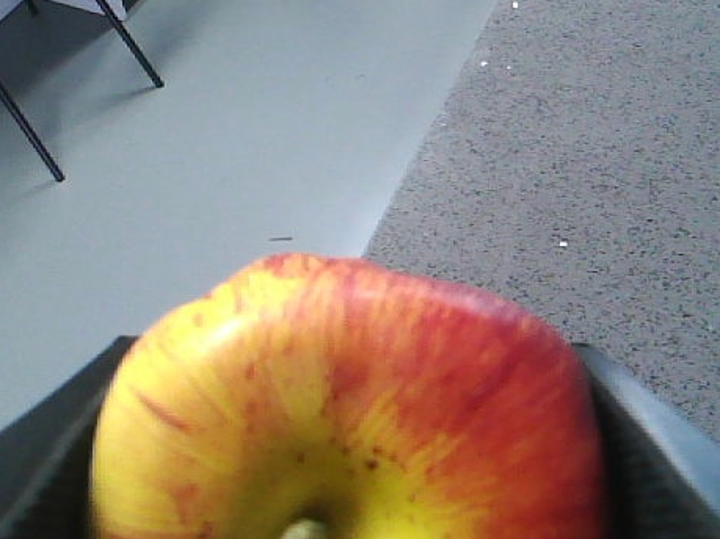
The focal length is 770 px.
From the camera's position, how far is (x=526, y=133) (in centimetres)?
62.0

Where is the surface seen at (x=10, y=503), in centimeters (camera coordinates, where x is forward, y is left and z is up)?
(7.8, 3.4, -2.3)

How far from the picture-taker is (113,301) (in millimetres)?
1592

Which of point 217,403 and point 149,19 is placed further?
point 149,19

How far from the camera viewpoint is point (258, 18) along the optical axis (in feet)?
6.837

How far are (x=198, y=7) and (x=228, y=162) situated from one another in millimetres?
610

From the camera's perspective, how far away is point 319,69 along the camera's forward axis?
195.4cm

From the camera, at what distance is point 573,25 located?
69.5 cm

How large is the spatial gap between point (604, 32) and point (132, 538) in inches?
27.34

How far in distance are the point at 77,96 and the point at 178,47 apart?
0.952 feet

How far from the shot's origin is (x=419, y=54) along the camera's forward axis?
1969 millimetres

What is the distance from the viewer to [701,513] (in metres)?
0.077

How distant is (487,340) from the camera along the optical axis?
9.3cm

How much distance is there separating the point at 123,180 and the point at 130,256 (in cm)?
22.1

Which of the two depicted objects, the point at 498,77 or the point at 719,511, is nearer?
the point at 719,511

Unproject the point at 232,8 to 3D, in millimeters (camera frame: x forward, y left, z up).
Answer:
(2112, 356, 730)

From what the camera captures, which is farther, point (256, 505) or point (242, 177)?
point (242, 177)
